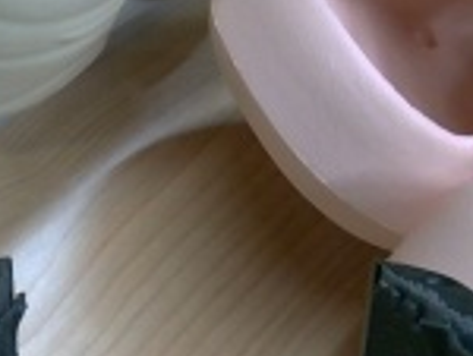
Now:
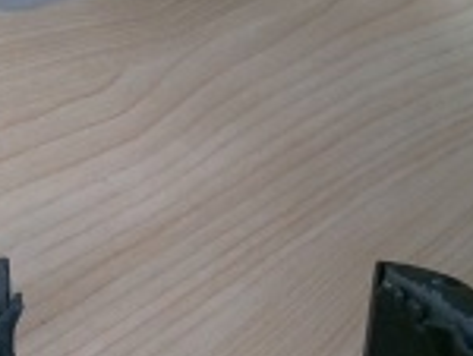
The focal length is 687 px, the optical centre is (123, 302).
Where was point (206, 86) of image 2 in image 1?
[109, 245]
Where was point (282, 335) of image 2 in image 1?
out of view
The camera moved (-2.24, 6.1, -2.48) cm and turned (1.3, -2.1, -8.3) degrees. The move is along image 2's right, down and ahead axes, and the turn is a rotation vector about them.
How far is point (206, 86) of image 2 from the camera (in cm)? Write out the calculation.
Match in image 1: (109, 245)
Lens distortion: small
With the camera's turn undone = (109, 245) rotated by (-1.3, 2.1, 8.3) degrees = (141, 261)
Shift in y = 261 - 86 = 175 px
Pixels from centre = 261 - 302 = -41 px
Depth = (focal length · move down - pixels from centre · move ahead) / shift = (687 · 6.1 - (-41) · (-2.48)) / 175 = (4190.7 - 101.68) / 175 = 4089.02 / 175 = 23.4 cm
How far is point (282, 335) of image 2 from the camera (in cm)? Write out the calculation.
Match in image 1: out of view, so can't triangulate
Depth by eye ≈ 20.6 cm
